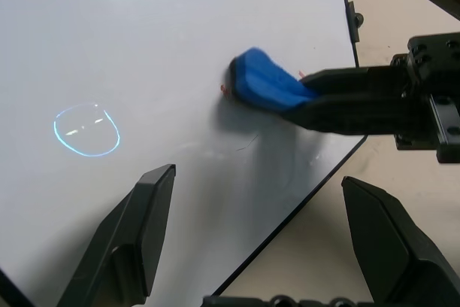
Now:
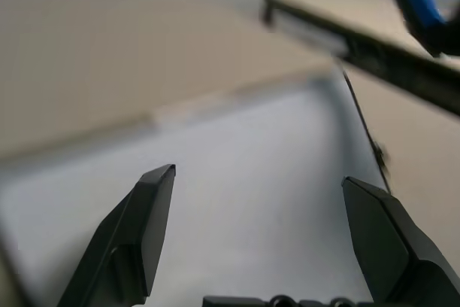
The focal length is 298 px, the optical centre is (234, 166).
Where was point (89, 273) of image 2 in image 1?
on the gripper
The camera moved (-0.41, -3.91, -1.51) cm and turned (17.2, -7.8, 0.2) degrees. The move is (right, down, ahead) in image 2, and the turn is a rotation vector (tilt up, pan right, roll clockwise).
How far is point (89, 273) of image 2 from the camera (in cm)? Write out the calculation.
In image 1: it moves with the camera, so can't triangulate
Depth by eye ≈ 6.9 cm
